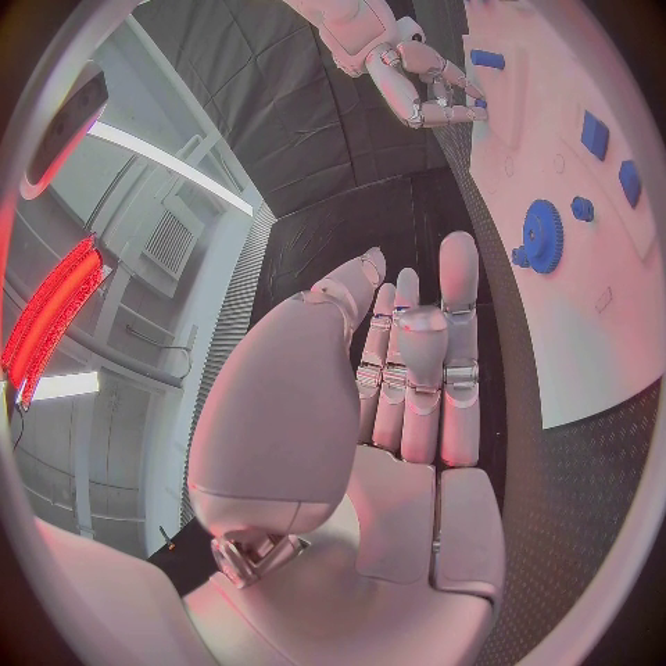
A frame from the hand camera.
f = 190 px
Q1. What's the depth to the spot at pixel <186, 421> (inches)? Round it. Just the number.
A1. 44

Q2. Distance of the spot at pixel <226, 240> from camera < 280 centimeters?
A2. Yes

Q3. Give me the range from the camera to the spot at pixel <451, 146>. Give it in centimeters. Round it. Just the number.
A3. 34

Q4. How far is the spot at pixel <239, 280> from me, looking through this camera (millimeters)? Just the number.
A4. 1324

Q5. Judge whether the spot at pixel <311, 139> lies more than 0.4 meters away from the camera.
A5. Yes

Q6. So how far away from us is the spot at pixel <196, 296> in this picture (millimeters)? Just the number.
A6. 1556

